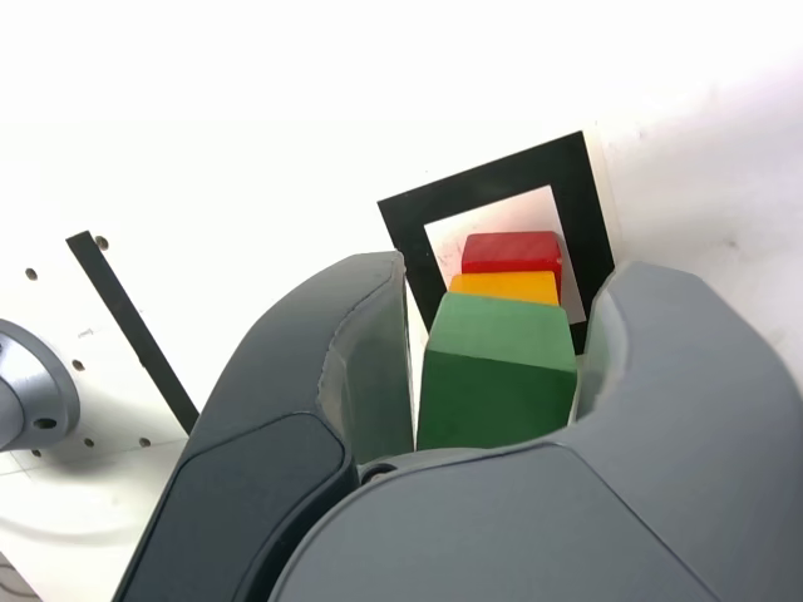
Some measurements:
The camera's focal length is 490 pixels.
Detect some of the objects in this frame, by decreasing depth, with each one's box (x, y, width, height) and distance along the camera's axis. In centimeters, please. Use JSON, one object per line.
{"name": "red block", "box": [462, 232, 100, 65], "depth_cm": 20.7}
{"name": "yellow block", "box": [449, 271, 111, 34], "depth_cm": 18.4}

